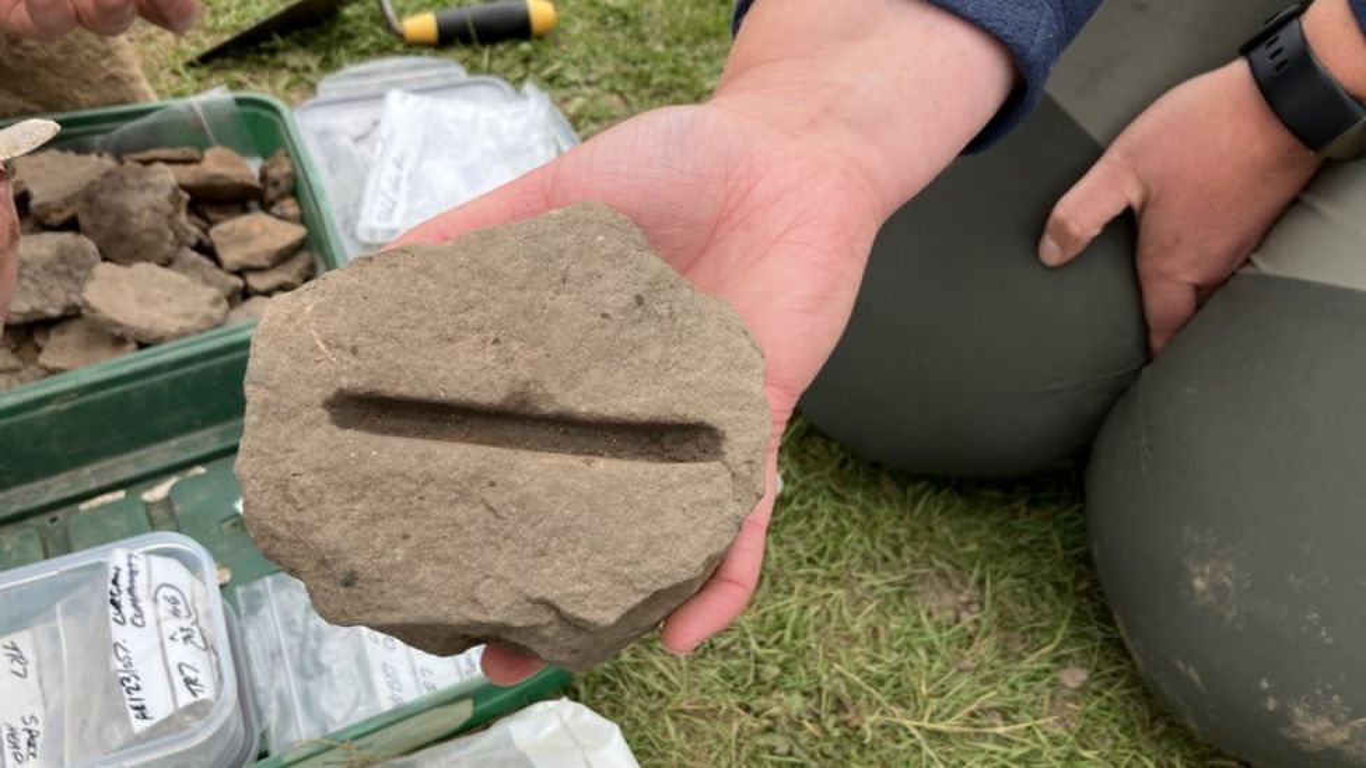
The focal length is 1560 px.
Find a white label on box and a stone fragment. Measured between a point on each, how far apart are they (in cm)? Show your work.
White label on box: pixel (158, 637), depth ≈ 47.3 cm
Stone fragment: pixel (505, 437), depth ≈ 41.2 cm
Gap across the image ≈ 12.9 cm
Depth gap = 47.3 - 41.2 = 6.1 cm
Straight-line distance = √(gap across the image² + depth gap²) = √(12.9² + 6.1²) = 14.3 cm
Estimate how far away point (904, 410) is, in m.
0.587
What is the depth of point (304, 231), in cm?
62.1
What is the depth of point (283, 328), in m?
0.399
